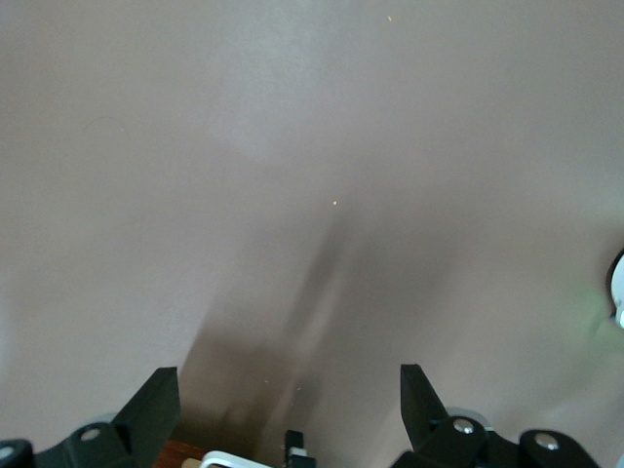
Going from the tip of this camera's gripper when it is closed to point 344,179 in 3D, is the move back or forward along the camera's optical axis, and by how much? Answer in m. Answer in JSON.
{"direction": "forward", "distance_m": 0.360}

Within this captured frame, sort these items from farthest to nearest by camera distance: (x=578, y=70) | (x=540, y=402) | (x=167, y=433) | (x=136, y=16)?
(x=540, y=402), (x=578, y=70), (x=136, y=16), (x=167, y=433)

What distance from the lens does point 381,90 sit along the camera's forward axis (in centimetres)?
49.4

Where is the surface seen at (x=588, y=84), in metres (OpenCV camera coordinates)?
(0.373, -0.206, 0.509)

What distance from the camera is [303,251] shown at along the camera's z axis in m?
0.550

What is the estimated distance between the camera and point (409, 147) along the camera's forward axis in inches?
20.38

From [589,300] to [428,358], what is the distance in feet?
0.907

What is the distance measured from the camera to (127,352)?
0.577 meters

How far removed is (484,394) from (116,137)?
69.8 centimetres

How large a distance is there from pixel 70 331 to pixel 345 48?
1.848 feet

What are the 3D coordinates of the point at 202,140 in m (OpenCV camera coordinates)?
(-0.148, -0.125, 0.498)

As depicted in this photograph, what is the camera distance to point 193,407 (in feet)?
2.010

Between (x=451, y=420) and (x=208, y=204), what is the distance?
46.3cm

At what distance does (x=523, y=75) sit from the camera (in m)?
0.500

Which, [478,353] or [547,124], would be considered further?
[478,353]

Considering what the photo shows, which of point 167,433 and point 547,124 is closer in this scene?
point 167,433

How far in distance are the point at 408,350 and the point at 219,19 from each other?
0.544 metres

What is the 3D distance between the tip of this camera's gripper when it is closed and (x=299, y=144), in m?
0.388

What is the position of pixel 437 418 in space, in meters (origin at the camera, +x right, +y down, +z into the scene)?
(0.037, 0.055, 0.113)

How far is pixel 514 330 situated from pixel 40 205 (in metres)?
0.732

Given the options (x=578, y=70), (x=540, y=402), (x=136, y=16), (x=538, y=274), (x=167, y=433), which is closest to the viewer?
(x=167, y=433)

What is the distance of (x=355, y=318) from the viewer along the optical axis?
58.6cm

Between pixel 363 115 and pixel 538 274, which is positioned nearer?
pixel 363 115

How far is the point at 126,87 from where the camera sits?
0.473 m

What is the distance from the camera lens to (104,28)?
454 mm

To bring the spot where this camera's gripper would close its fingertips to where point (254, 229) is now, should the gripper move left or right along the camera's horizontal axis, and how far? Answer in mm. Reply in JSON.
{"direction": "left", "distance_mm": 73}

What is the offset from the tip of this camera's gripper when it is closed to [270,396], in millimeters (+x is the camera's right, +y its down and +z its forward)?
(-61, 204, 452)
